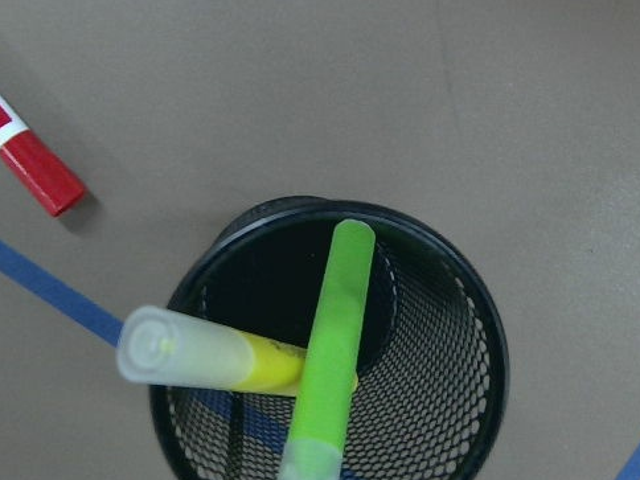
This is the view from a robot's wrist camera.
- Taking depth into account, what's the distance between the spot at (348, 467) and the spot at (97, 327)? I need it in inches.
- 4.4 inches
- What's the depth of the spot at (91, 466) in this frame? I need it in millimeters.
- 245 millimeters from the camera.
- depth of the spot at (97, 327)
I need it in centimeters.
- Somewhere near 24.0 centimeters.
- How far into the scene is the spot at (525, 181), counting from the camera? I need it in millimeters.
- 253 millimeters or so.
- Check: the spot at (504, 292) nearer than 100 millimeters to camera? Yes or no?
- no
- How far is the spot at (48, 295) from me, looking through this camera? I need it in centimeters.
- 23.6 centimeters.
